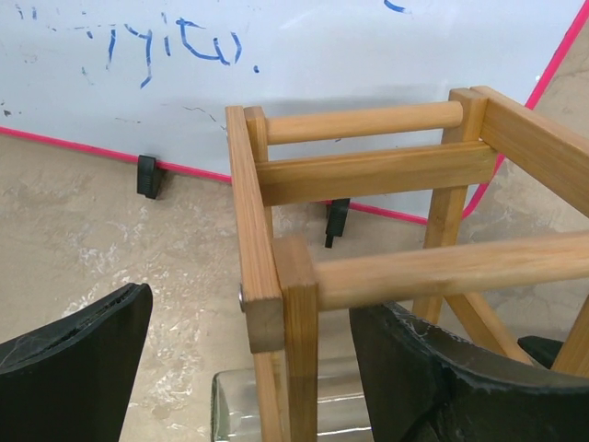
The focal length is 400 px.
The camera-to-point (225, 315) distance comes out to 31.5 cm.
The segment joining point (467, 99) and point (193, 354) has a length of 25.5 cm.
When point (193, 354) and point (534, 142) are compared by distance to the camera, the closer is point (534, 142).
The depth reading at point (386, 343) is 10.5 cm.
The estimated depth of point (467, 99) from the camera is 19.4 cm.
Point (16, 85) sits 27.7 cm from the camera.
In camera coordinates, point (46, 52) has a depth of 26.1 cm.
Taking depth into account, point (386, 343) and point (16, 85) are 31.6 cm apart.
